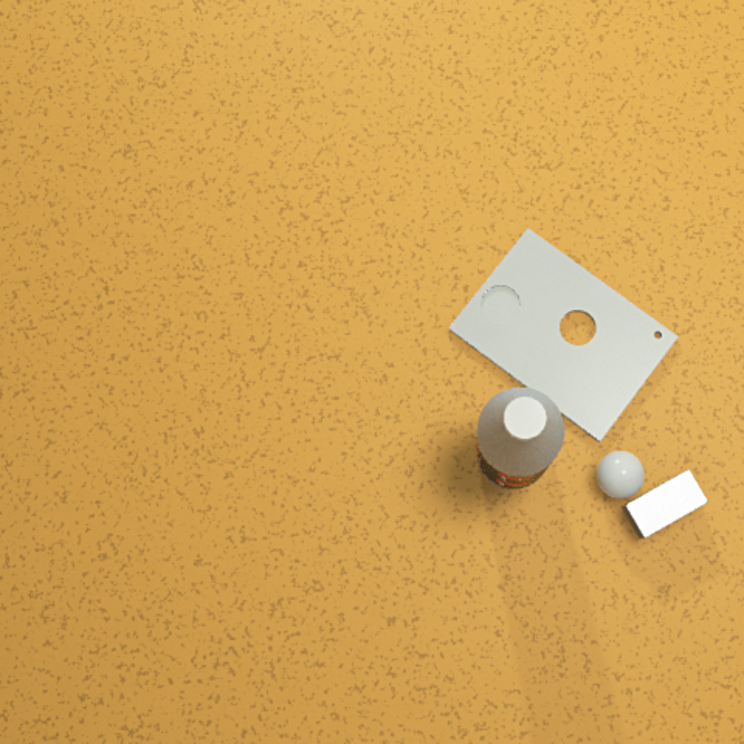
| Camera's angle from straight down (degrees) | 13° |
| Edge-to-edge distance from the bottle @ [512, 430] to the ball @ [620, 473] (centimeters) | 4 cm |
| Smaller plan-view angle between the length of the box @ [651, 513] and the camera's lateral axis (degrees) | 28° |
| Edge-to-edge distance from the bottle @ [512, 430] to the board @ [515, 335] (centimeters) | 2 cm |
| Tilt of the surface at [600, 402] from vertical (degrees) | 90° |
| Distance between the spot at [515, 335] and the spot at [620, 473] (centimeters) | 16 cm |
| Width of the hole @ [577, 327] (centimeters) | 3 cm |
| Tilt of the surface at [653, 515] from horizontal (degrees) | 0° |
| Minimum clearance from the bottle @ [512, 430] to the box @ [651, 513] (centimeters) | 8 cm |
